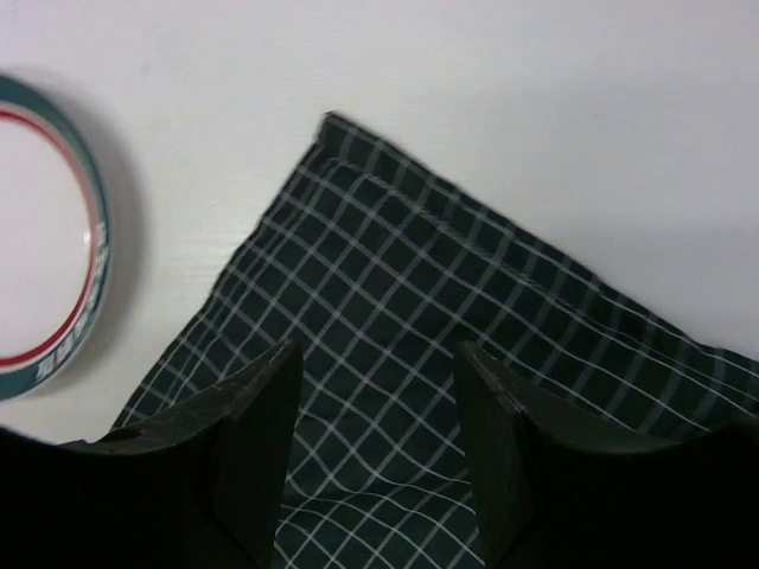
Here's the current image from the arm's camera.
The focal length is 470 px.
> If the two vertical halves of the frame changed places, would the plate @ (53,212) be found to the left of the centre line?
No.
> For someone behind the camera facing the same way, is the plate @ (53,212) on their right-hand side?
No.
